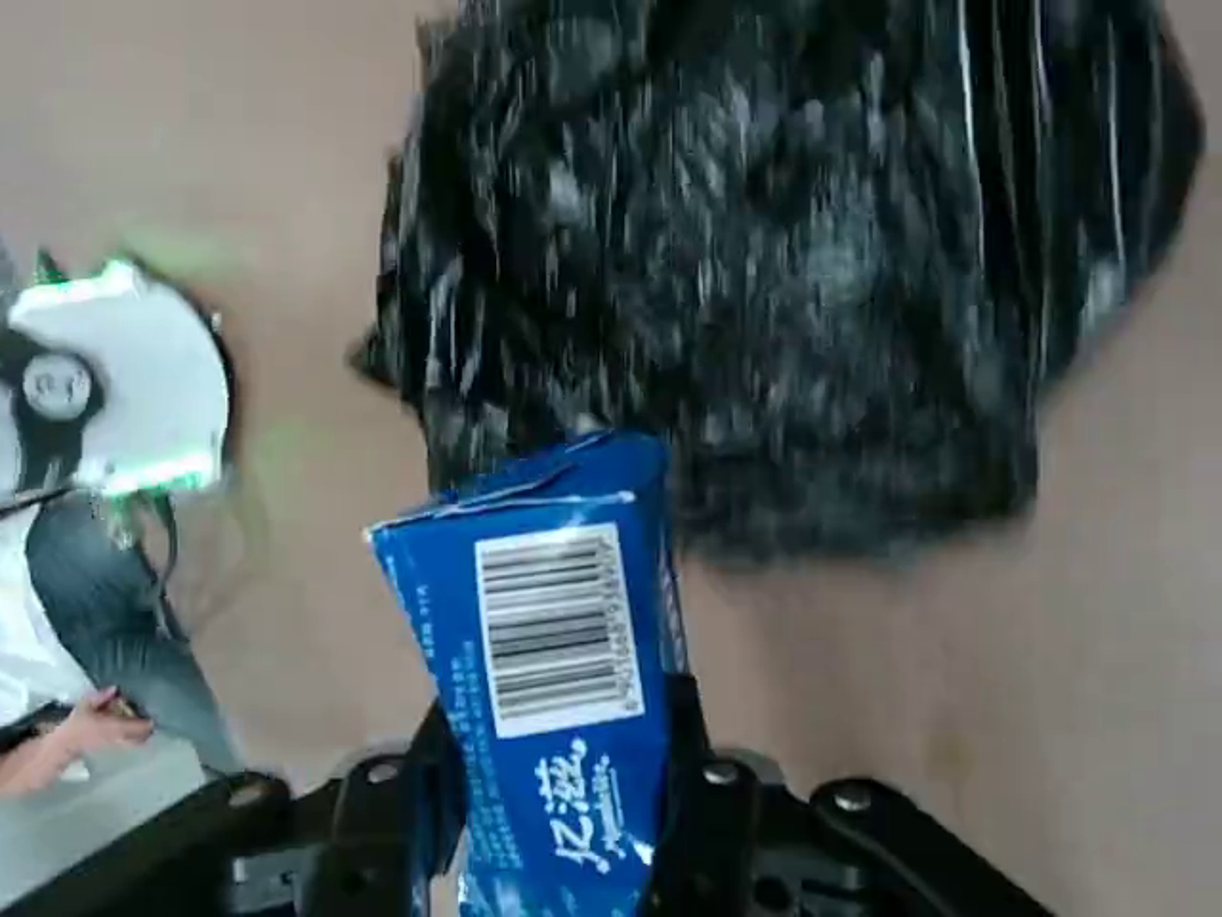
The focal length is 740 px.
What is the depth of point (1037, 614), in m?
0.35
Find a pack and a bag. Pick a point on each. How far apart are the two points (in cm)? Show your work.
Pack: at (545, 671), depth ≈ 12.2 cm
Bag: at (766, 247), depth ≈ 34.1 cm
Offset in the image plane ≈ 15.8 cm
Depth offset = 34.1 - 12.2 = 21.9 cm
Total distance = sqrt(offset in the image plane^2 + depth offset^2) = sqrt(15.8^2 + 21.9^2) = 27.0 cm
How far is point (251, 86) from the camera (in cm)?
48.1
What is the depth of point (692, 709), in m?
0.13
